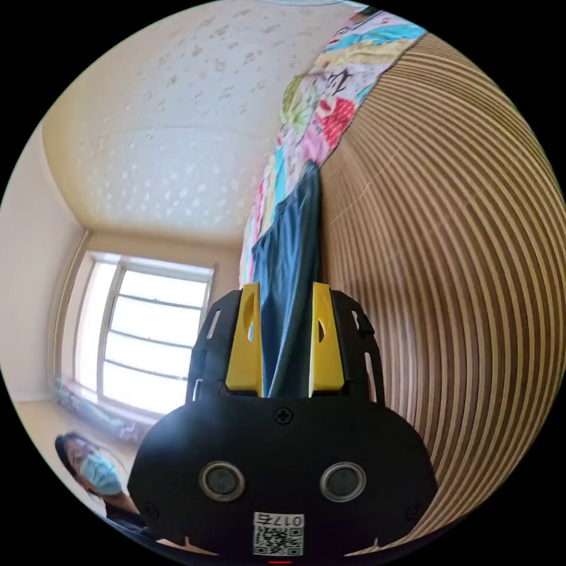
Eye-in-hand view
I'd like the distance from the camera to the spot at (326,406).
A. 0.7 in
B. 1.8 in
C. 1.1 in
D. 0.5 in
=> B. 1.8 in
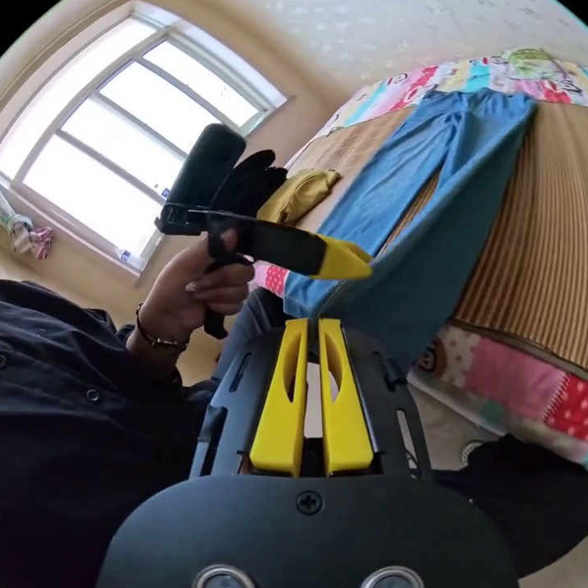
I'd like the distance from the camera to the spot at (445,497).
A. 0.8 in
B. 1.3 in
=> B. 1.3 in
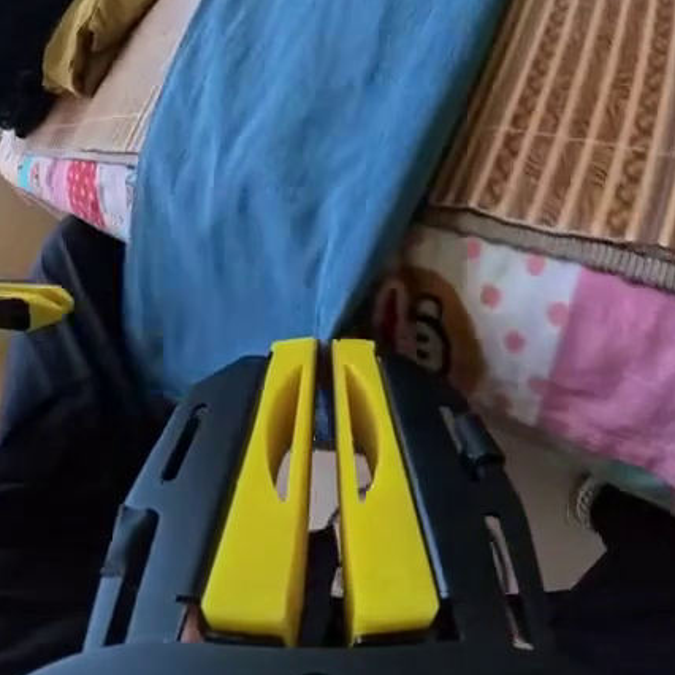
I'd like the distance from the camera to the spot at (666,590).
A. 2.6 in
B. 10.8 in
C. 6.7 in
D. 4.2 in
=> C. 6.7 in
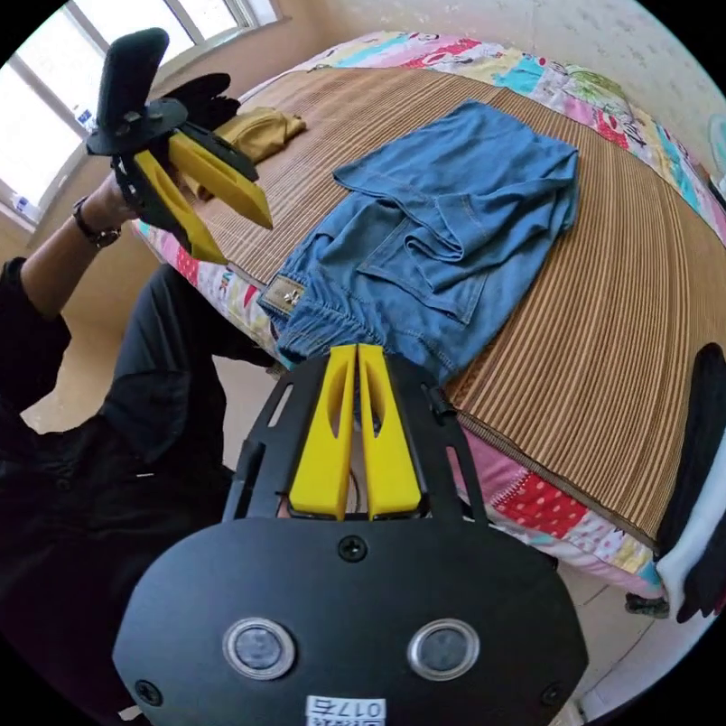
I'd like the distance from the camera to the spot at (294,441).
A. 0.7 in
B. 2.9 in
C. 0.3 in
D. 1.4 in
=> B. 2.9 in
